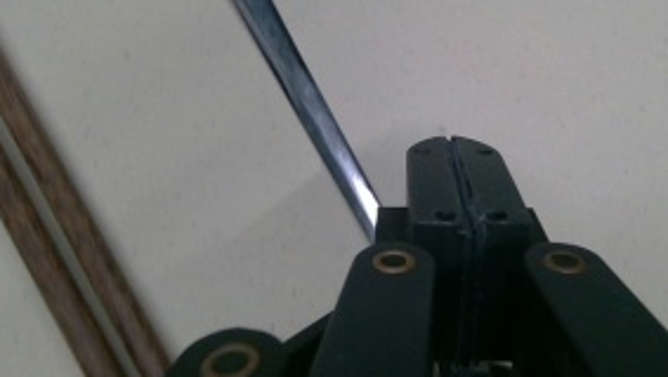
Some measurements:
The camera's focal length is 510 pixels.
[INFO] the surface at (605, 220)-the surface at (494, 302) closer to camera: The surface at (494, 302).
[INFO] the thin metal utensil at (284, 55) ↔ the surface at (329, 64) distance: 1.2 cm.
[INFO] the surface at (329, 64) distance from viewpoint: 13.0 cm.
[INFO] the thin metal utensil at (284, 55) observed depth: 13.1 cm.
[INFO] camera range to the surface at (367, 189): 12.0 cm.
